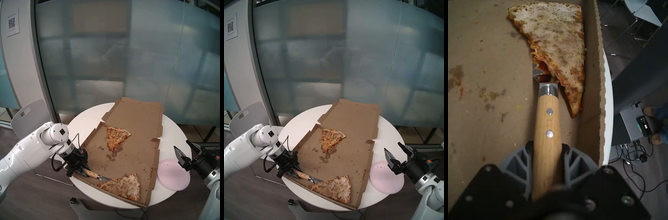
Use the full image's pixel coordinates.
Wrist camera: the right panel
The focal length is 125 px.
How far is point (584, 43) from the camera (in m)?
0.184
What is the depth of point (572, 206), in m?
0.051
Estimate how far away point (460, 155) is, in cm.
11.9
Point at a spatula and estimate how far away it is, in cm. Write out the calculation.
Pixel: (547, 120)
Endpoints: (534, 132), (560, 132)
Apparent span = 560 − 534 = 26 px
Real span ≈ 2.4 cm
Depth = focal length × real span ÷ apparent span = 125 × 2.4 ÷ 26 = 11.5 cm
